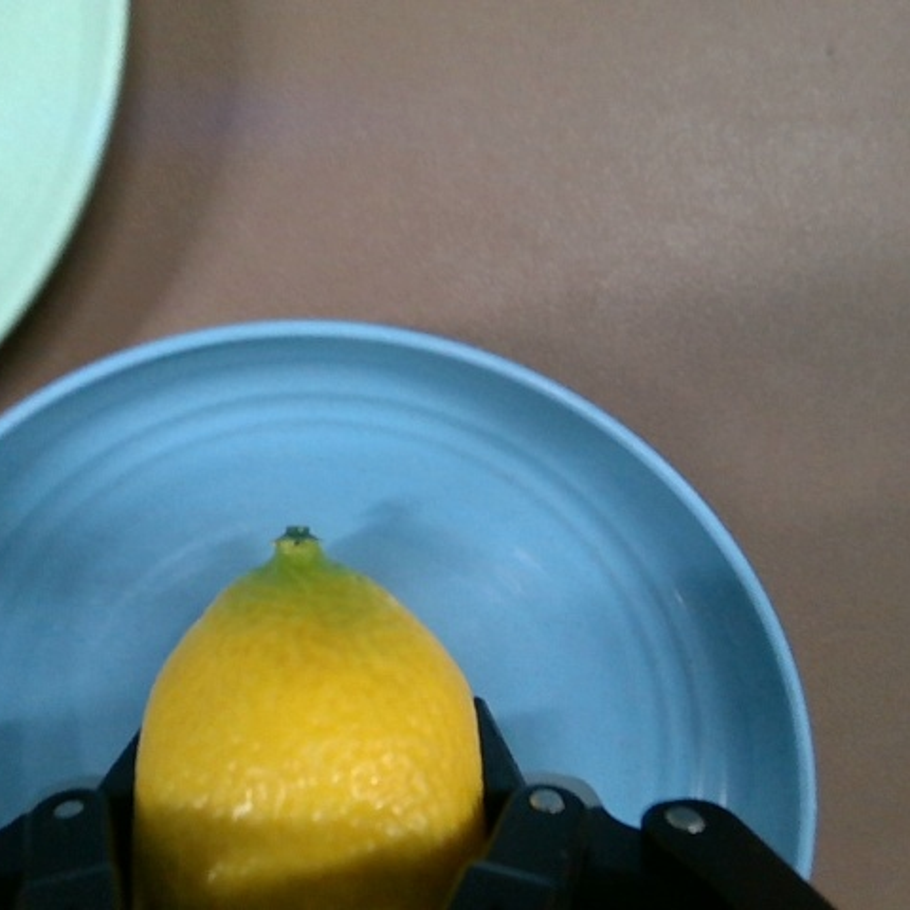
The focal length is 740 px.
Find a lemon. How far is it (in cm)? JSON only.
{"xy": [311, 759], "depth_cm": 9.8}
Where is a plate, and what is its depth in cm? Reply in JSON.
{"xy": [19, 607], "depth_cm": 14.5}
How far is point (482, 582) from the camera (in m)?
0.147
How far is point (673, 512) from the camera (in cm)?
14.2
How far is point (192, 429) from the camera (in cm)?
14.1
